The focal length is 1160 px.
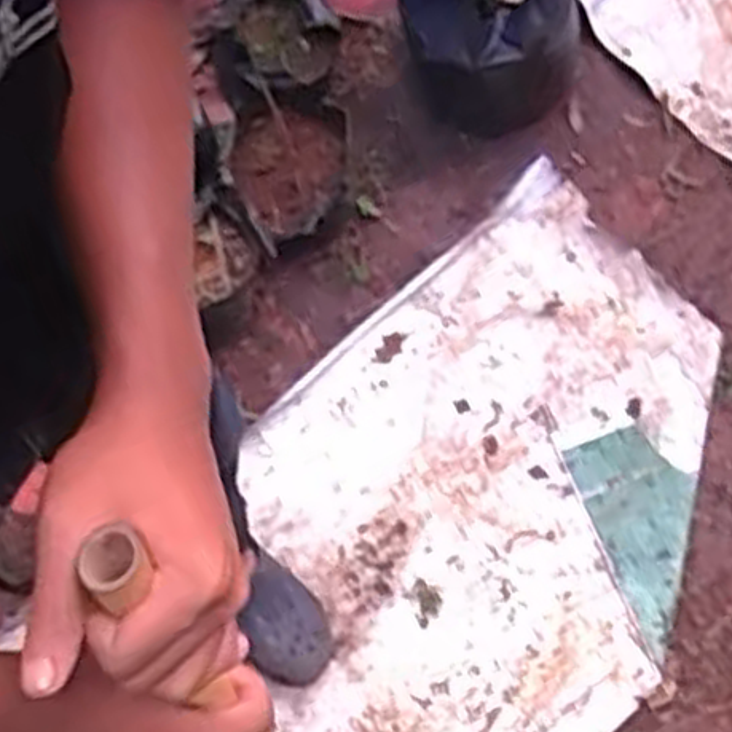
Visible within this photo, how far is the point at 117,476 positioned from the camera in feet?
1.48

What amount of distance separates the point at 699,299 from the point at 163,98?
1.14m

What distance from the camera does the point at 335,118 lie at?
149.1cm

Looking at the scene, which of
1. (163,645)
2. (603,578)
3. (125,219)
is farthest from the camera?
(603,578)

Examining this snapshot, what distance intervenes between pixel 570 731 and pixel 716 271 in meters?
0.63

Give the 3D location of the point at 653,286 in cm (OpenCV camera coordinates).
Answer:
(37.0, -10.2, 150.1)

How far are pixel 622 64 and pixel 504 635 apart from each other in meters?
0.76

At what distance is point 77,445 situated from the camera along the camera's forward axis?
45.7 centimetres

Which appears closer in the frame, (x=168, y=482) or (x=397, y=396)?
(x=168, y=482)

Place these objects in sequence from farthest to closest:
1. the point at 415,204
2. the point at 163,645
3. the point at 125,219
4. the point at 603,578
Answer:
the point at 415,204 > the point at 603,578 > the point at 125,219 > the point at 163,645

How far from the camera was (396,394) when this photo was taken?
4.850ft

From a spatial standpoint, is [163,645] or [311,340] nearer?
[163,645]

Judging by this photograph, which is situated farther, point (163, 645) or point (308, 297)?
point (308, 297)

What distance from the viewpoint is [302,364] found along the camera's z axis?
1.48 m

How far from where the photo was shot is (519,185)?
1539 mm

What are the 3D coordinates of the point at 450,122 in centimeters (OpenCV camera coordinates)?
(11.3, -32.5, 157.4)

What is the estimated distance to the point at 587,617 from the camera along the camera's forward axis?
54.14 inches

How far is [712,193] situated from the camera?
1.56 m

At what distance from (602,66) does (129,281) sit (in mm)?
1189

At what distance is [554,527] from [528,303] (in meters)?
0.29

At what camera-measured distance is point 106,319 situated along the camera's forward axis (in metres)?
0.48

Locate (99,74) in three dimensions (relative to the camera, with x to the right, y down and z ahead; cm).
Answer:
(-11.1, -12.1, 49.3)

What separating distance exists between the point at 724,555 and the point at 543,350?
343 millimetres
